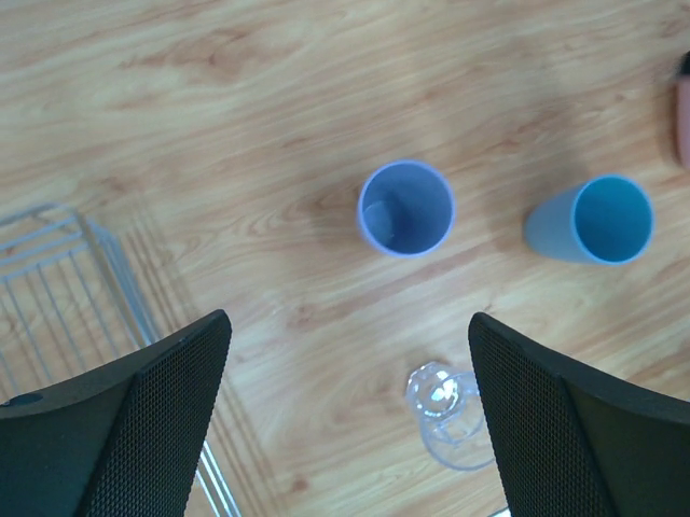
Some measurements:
1. How distant is the point at (426, 427) from the point at (584, 267)?
A) 16.8 cm
B) 54.2 cm
C) 24.8 cm
D) 36.7 cm
C
2. Not the pixel distance, the real one: how far is the point at (470, 163) from the point at (90, 341)?
A) 42.7 cm
B) 70.2 cm
A
3. Of the two, the point at (90, 341) and the point at (584, 267), which one is farther back?
A) the point at (90, 341)
B) the point at (584, 267)
B
